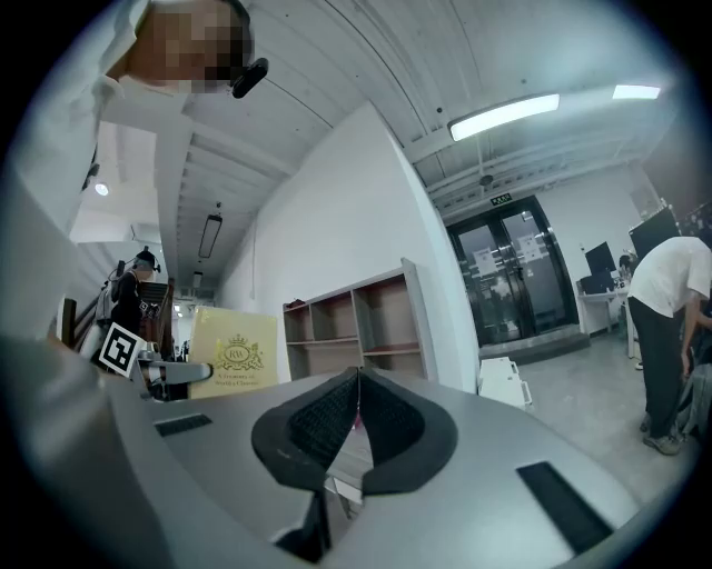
Of the two, the spot at pixel [213, 298] and the spot at pixel [215, 178], the one nearest the camera is the spot at pixel [215, 178].
From where the picture was taken, the spot at pixel [307, 291] is about 114 centimeters away.
Of the spot at pixel [422, 222] and the spot at pixel [346, 148], the camera is farther from the spot at pixel [346, 148].
Measured from the camera, the spot at pixel [403, 249] is 74 centimeters away.
